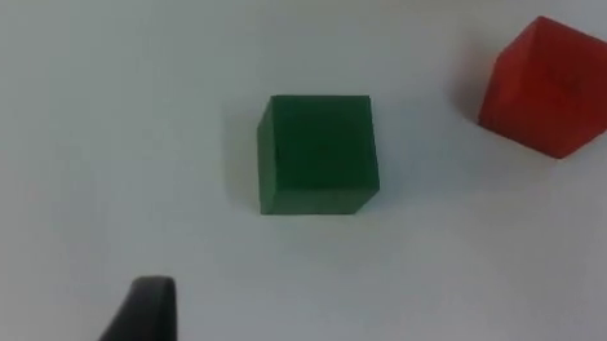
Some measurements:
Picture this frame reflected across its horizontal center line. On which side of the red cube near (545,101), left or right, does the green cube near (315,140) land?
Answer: left
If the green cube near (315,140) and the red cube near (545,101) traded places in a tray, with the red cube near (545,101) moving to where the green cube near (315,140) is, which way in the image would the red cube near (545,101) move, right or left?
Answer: left
